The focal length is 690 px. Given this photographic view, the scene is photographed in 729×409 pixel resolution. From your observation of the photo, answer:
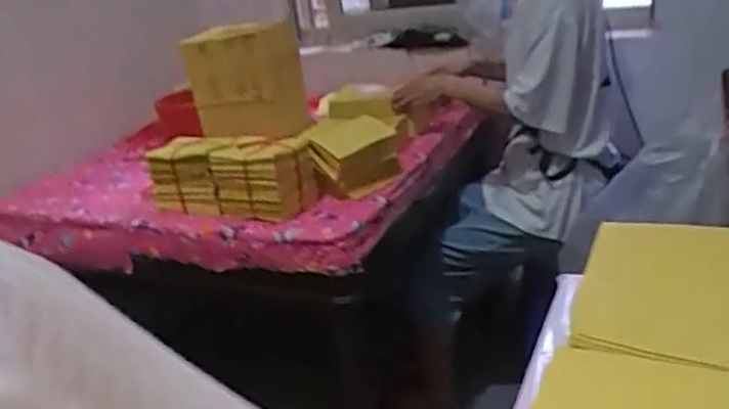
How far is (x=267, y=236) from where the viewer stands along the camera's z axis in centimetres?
134.0

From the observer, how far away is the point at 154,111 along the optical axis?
1.862m

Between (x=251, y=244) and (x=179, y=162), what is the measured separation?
0.248 m

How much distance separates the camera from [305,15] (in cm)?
235.3

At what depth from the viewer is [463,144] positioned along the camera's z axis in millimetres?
1897

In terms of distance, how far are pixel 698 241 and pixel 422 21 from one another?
1487mm

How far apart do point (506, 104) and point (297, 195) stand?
51.9 cm

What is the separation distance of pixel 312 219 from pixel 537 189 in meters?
0.591

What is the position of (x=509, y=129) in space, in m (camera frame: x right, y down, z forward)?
(0.355, -0.184, 1.695)

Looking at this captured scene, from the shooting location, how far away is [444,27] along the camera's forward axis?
2.016m

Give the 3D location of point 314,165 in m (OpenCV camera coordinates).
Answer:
(-0.101, -0.080, 1.403)

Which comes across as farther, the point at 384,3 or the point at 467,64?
the point at 384,3

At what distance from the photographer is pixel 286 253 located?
1.323 metres

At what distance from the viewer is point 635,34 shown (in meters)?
1.985

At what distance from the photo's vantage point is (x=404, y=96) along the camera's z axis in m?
1.642

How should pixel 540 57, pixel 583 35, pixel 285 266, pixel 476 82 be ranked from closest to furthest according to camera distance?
pixel 285 266 < pixel 583 35 < pixel 540 57 < pixel 476 82

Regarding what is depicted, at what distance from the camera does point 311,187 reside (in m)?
1.408

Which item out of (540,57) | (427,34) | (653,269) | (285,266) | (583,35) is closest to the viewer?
(653,269)

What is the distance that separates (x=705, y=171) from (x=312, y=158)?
777mm

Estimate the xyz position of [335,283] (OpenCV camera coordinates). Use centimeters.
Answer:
(-5.5, 15.0, 130.7)

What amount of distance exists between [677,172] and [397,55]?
1027 millimetres

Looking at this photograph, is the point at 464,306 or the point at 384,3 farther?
the point at 384,3

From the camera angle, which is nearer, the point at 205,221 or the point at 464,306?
the point at 205,221
